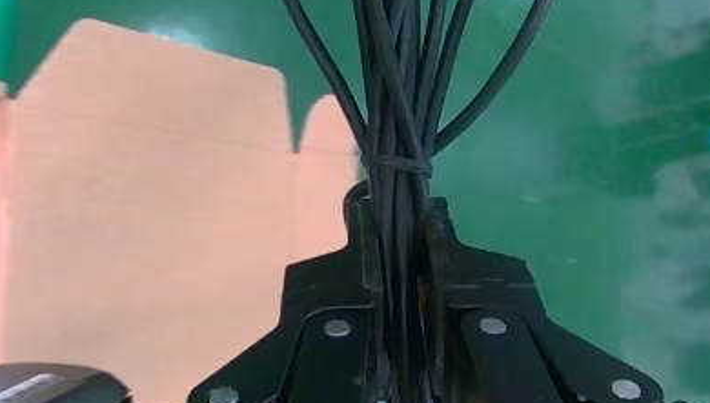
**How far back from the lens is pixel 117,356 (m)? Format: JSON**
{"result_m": 0.379}

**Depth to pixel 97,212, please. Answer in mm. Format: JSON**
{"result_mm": 377}

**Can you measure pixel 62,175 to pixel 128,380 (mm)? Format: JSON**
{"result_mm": 102}

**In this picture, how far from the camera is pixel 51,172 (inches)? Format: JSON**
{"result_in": 14.3}

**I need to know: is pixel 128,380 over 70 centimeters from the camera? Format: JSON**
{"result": false}

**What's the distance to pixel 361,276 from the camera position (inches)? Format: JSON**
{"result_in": 5.2}

